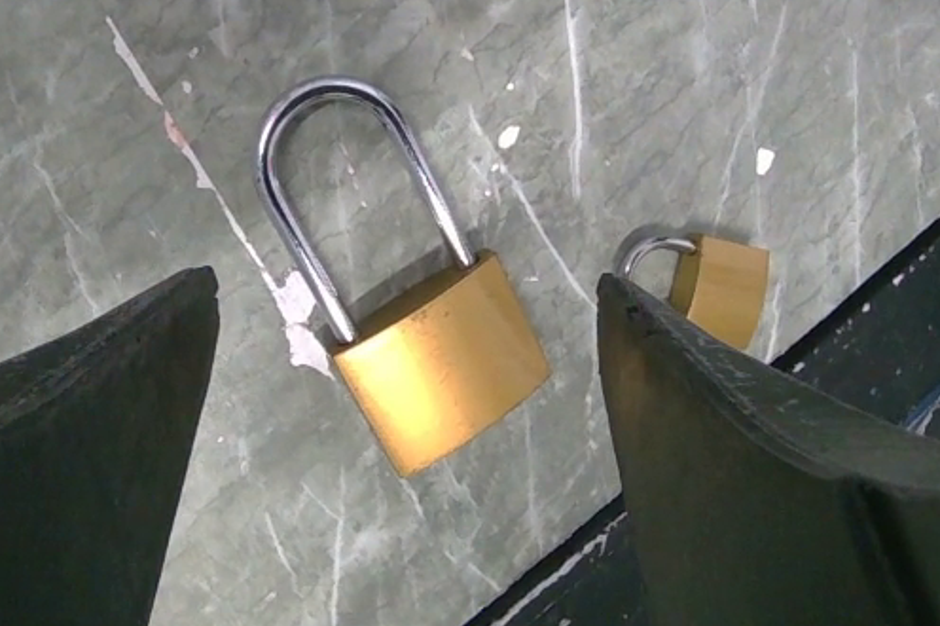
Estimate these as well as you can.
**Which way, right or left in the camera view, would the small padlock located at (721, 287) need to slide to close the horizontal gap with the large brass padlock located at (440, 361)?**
left

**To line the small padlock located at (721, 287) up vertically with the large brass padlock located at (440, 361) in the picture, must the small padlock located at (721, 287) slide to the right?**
no

